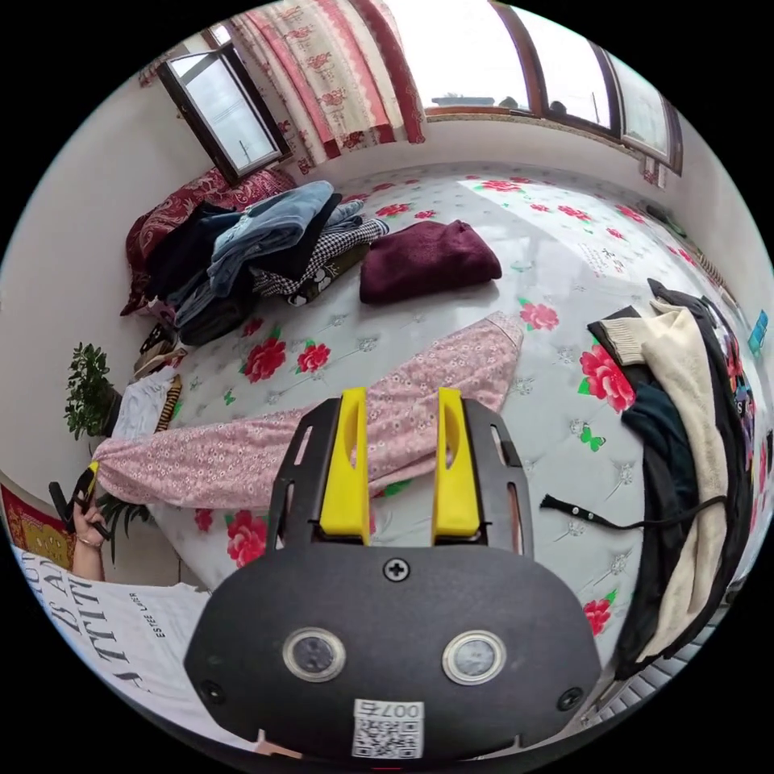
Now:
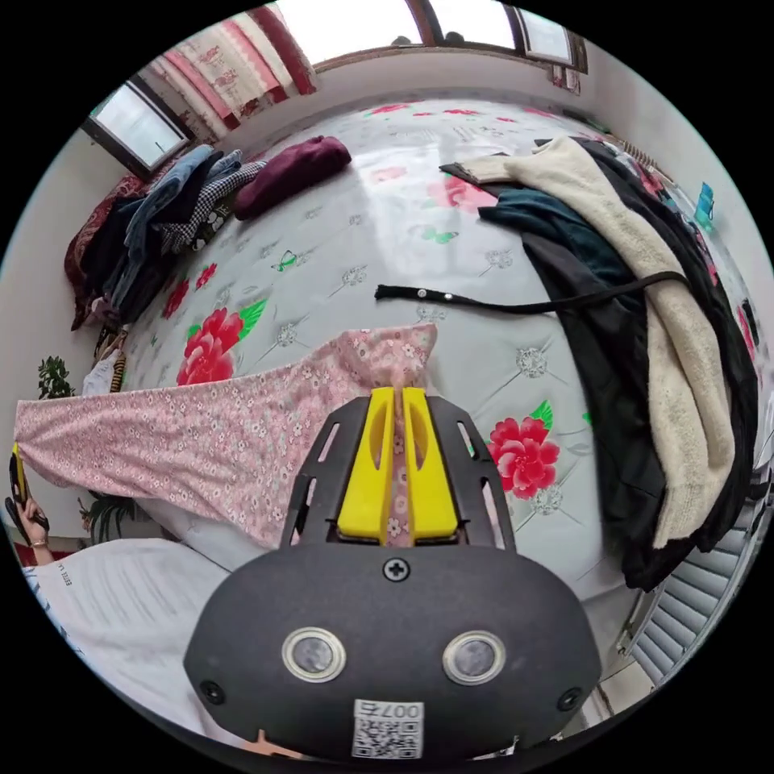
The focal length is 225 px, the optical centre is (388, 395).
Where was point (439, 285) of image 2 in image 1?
[585, 500]
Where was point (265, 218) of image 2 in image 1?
[397, 315]
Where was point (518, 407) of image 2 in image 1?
[600, 594]
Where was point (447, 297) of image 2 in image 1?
[589, 515]
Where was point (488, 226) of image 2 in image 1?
[625, 432]
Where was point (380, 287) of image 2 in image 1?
[546, 497]
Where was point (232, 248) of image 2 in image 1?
[352, 338]
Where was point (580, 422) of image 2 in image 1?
[627, 598]
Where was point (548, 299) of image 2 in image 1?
[643, 514]
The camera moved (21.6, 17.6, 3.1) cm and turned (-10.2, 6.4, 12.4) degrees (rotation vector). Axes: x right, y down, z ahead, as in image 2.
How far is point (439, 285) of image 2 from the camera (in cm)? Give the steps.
Match in image 1: (585, 500)
Lens distortion: too large to triangulate
Depth by eye ≈ 24.8 cm
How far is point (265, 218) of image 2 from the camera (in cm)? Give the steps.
Match in image 1: (397, 315)
Lens distortion: too large to triangulate
Depth by eye ≈ 39.3 cm
